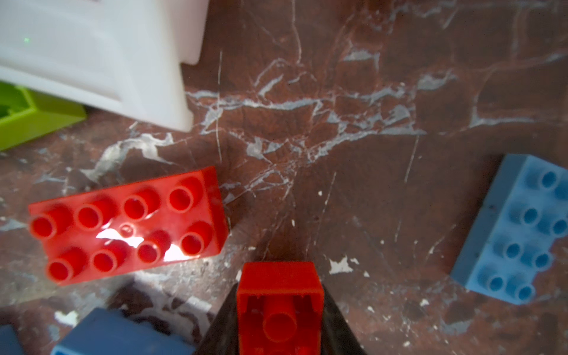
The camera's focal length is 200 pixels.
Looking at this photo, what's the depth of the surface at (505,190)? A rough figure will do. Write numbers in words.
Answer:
four inches
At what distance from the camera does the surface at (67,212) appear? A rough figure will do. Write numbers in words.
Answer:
three inches
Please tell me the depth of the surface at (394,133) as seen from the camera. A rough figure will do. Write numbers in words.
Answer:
four inches
